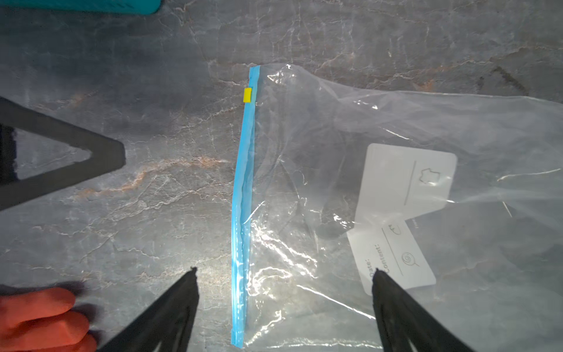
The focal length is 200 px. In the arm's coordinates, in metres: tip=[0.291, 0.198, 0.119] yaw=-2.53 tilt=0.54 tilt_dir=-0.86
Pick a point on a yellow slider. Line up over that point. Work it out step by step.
Yellow slider: at (247, 94)
Where the gripper would land: (289, 229)
Gap right in the picture ~ -0.042 m
Gap up in the picture ~ 0.130 m
Picture right, in the arm's axes = (cos(yaw), sin(yaw)) = (cos(-2.53), sin(-2.53)) = (-0.819, -0.574)
Picture up, in the arm's axes = (-sin(yaw), cos(yaw)) = (0.574, -0.819)
Move = gap right * picture right + gap up * picture up = -0.042 * (-0.819, -0.574) + 0.130 * (0.574, -0.819) = (0.109, -0.082) m
Target = tip + move = (0.291, 0.198) + (0.109, -0.082) = (0.400, 0.116) m
Distance to move = sqrt(0.109**2 + (-0.082)**2) = 0.136 m
Lined up already (within 0.02 m)? 0.136 >= 0.02, so no
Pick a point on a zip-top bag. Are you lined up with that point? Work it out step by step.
Zip-top bag: at (335, 152)
Where the gripper would land: (289, 229)
Gap right in the picture ~ 0.049 m
Gap up in the picture ~ 0.073 m
Picture right, in the arm's axes = (cos(yaw), sin(yaw)) = (cos(-2.53), sin(-2.53)) = (-0.819, -0.574)
Picture up, in the arm's axes = (-sin(yaw), cos(yaw)) = (0.574, -0.819)
Move = gap right * picture right + gap up * picture up = 0.049 * (-0.819, -0.574) + 0.073 * (0.574, -0.819) = (0.002, -0.088) m
Target = tip + move = (0.291, 0.198) + (0.002, -0.088) = (0.293, 0.110) m
Distance to move = sqrt(0.002**2 + (-0.088)**2) = 0.088 m
Lined up (within 0.02 m)? 0.088 >= 0.02, so no
